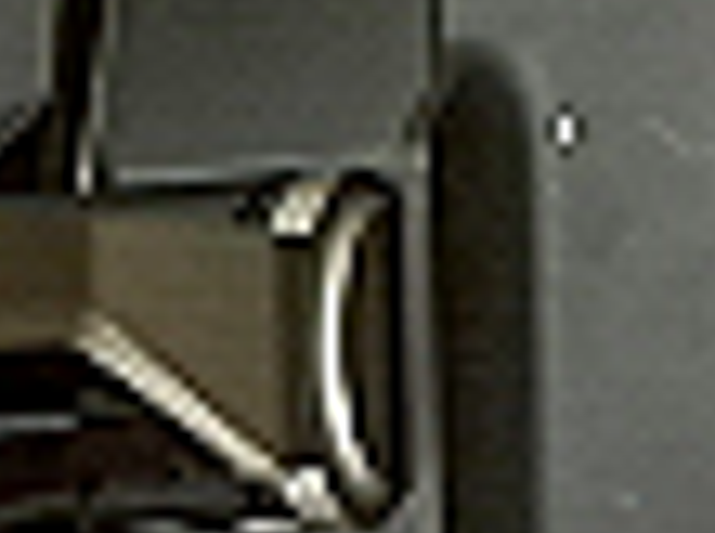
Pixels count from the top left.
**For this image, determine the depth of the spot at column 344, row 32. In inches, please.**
20.2

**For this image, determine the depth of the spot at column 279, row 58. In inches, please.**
20.7

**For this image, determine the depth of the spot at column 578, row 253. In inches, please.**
16.5

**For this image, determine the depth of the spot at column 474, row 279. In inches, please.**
16.8

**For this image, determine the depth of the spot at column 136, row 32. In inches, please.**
22.3

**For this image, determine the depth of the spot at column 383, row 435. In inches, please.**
15.2

